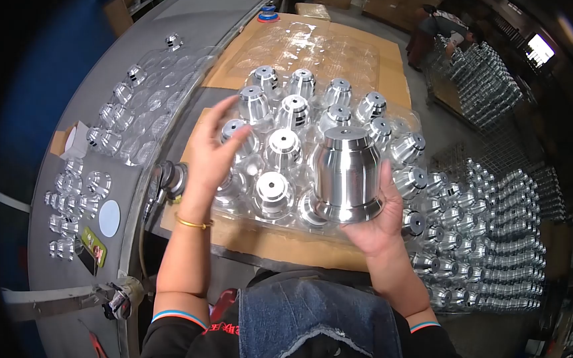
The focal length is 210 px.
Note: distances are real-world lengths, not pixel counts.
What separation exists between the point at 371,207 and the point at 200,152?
0.696ft

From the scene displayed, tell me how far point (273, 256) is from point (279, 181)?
0.694 ft

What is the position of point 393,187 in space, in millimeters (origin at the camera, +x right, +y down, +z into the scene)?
(120, 7, 210)

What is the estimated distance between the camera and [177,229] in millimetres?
253

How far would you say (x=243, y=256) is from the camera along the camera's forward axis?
0.492 meters

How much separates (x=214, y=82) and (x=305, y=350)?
779 millimetres

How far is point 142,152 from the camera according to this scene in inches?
21.83

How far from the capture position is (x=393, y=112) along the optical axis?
634 millimetres

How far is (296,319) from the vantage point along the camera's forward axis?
17.9 cm

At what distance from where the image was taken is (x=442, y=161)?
1378 mm

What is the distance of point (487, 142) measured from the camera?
1.032 meters

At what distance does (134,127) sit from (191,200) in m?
0.599

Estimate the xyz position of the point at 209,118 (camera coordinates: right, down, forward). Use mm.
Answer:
(-97, -77, 239)

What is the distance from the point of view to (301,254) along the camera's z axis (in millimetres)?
492

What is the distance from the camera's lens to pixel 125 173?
21.52 inches

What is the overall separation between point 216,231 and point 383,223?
42.2cm

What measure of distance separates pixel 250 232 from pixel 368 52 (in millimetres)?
957

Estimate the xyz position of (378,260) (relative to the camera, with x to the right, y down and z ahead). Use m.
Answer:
(0.113, 0.099, 0.221)
